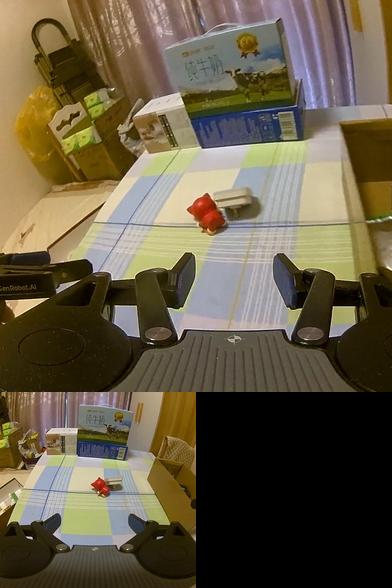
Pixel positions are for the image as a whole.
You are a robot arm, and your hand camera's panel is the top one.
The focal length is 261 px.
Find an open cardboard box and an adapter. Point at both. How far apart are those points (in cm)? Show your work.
Open cardboard box: pixel (390, 151), depth: about 37.7 cm
Adapter: pixel (234, 200), depth: about 43.0 cm
Difference across the image: about 27.5 cm
Depth difference = 43.0 - 37.7 = 5.3 cm
Total distance = sqrt(difference across the image^2 + depth difference^2) = sqrt(27.5^2 + 5.3^2) = 28.0 cm
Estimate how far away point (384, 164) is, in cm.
39.6
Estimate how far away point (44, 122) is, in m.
1.212
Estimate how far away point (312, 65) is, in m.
1.310
